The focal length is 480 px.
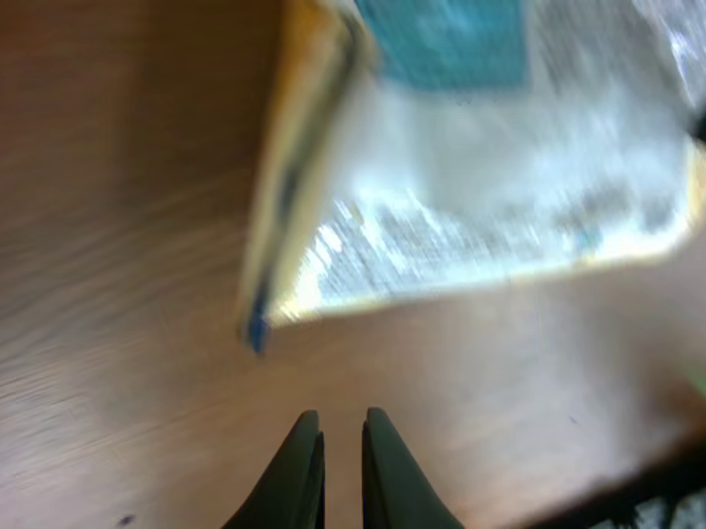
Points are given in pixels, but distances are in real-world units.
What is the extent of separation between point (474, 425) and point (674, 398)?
163 millimetres

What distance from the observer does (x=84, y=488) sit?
0.740 feet

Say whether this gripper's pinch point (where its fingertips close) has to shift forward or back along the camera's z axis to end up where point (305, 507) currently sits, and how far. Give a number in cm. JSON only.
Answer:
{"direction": "back", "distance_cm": 3.0}

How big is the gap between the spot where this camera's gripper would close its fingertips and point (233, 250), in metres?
0.107

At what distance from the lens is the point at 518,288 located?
0.780 feet

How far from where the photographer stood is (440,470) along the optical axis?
0.985 ft

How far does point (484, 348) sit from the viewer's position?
253 millimetres

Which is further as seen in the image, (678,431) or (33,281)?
(678,431)

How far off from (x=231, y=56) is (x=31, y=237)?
0.092m

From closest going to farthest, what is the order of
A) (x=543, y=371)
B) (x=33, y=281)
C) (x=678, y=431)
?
(x=33, y=281) < (x=543, y=371) < (x=678, y=431)

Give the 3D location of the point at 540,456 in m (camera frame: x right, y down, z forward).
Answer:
(0.128, 0.131, 0.325)

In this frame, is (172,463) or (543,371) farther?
(543,371)

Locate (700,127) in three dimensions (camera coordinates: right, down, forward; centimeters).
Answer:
(14.7, -5.8, 20.2)

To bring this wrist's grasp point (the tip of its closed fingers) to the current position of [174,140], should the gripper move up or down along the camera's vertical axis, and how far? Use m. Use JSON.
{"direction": "up", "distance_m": 0.075}

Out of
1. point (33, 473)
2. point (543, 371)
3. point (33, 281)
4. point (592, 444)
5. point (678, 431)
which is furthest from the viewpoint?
point (678, 431)

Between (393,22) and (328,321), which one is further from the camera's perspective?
(328,321)

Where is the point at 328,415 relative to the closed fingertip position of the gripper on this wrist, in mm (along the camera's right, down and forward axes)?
(-10, 44, 151)

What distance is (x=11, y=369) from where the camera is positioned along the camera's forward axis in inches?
7.20

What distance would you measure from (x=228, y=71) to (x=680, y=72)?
7.06 inches

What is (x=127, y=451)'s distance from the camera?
0.221 metres

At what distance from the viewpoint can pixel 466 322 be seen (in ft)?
0.786

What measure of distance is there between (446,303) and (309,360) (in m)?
0.070

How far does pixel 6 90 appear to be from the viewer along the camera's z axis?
137mm

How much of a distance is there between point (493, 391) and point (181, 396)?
0.170 metres

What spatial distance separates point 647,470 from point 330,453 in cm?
28.5

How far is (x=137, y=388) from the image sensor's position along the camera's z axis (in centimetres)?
20.4

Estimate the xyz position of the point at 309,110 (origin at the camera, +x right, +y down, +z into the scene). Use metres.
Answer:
(-0.015, -0.052, 0.162)
